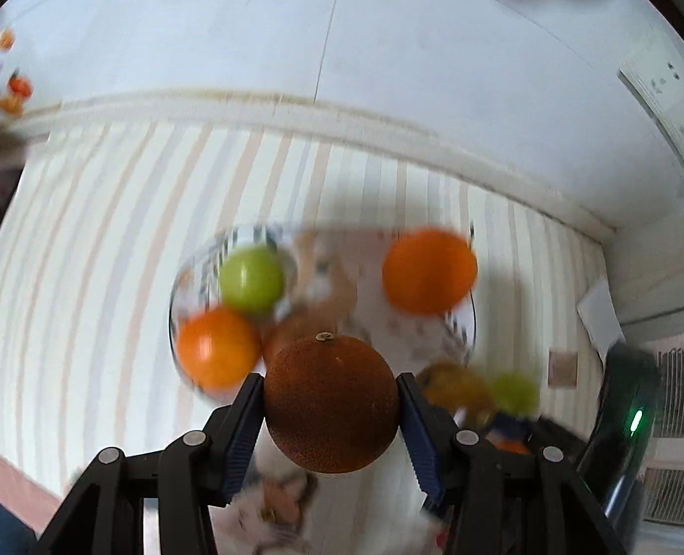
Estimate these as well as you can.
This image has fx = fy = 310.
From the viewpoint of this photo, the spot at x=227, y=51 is 0.231 meters away.
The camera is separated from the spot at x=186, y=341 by 0.213 meters.
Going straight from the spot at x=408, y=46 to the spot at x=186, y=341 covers 0.325 meters.
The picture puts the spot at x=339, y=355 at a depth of 0.099 meters.
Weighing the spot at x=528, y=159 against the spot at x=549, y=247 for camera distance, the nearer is the spot at x=528, y=159.
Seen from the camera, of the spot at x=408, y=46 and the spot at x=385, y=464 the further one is the spot at x=385, y=464.
